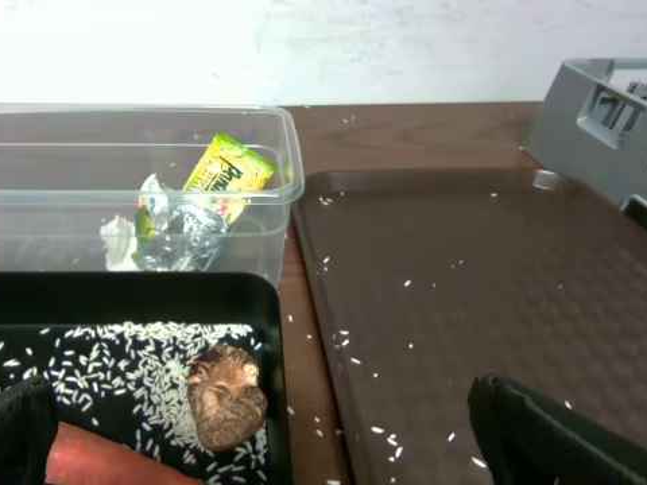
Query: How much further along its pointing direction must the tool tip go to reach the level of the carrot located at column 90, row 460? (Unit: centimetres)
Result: ~6.6 centimetres
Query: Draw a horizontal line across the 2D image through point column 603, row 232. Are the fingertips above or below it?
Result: below
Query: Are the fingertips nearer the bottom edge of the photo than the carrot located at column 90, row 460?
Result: no
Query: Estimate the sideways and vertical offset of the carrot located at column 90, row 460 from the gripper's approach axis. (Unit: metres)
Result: left by 0.081 metres / down by 0.107 metres
